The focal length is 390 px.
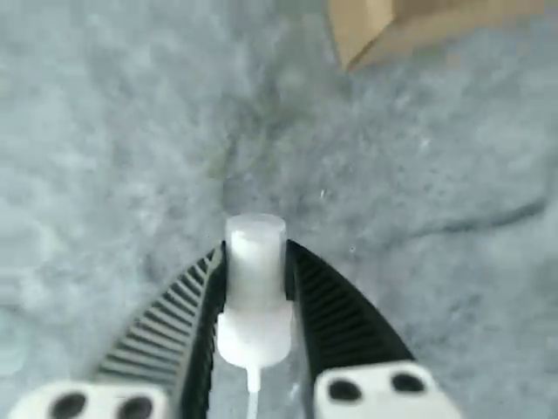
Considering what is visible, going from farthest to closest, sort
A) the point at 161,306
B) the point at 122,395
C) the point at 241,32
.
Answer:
the point at 241,32, the point at 161,306, the point at 122,395

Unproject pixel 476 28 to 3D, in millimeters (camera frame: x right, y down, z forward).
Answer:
(70, -65, 139)

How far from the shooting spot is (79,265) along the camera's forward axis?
15.4 cm

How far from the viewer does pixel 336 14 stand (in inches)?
5.07

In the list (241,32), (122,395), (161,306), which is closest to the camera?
(122,395)

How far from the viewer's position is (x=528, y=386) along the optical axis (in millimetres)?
160

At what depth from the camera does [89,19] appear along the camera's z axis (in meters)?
0.140

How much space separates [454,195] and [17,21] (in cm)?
17.2

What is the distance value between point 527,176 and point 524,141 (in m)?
0.013

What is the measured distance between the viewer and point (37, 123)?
14.6 centimetres

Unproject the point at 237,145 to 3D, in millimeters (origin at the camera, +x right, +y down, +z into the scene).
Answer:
(-15, -25, 147)

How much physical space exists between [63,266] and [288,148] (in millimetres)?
99

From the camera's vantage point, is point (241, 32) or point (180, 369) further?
point (241, 32)

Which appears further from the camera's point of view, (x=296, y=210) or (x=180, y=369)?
(x=296, y=210)

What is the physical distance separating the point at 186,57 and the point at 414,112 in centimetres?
8.5

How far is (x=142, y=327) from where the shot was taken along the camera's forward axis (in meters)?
0.095

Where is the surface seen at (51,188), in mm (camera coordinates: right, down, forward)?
(-86, -9, 150)

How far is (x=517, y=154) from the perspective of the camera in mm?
148

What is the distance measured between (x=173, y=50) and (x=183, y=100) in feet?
0.058

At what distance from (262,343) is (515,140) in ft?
0.388

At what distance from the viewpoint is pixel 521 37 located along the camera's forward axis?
0.141m

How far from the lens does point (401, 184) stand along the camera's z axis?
150 millimetres
